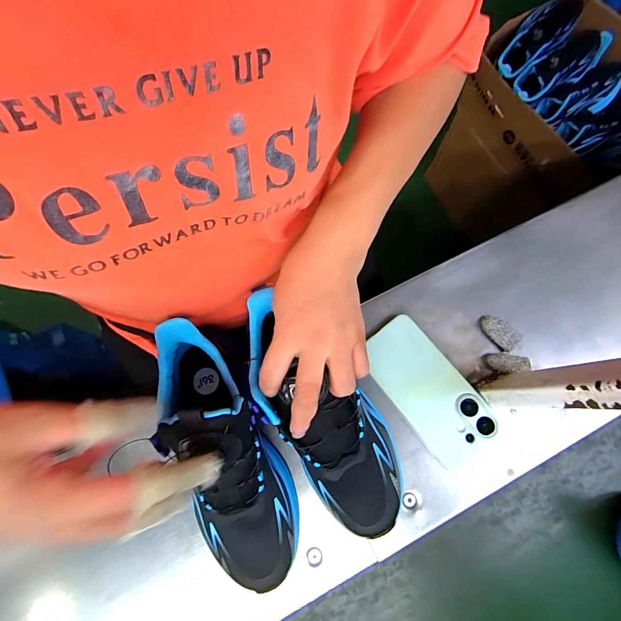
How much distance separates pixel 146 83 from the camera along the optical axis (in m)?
0.13

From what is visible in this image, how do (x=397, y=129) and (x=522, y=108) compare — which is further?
(x=522, y=108)

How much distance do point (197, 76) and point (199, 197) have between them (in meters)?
0.06

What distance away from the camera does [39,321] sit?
1089 millimetres

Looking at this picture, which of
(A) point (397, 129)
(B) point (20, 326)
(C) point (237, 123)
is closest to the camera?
(C) point (237, 123)

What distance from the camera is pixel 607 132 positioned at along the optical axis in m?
0.78

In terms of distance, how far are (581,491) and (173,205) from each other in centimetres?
48.9

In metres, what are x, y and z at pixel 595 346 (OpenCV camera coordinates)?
(0.334, 0.042, 0.404)

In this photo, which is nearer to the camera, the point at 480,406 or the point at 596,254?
the point at 480,406

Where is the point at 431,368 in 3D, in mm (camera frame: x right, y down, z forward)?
(133, 64, 381)

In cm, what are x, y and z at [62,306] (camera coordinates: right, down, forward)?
(-81.0, -1.3, 114.7)

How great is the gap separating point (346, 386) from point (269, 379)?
0.06 meters

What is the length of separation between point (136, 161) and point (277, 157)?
0.237 ft

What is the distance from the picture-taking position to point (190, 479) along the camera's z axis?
0.22m

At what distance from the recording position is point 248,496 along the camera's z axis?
29.1cm

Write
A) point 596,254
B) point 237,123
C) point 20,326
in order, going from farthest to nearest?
point 20,326 > point 596,254 > point 237,123

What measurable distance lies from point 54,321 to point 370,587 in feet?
3.90

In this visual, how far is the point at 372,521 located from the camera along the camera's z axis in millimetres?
304

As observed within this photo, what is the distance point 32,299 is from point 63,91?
125.7 cm

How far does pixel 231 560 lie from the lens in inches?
11.80

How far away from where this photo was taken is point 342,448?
303 millimetres

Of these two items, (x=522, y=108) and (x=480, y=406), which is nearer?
(x=480, y=406)

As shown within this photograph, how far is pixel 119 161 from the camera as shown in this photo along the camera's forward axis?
0.15 metres
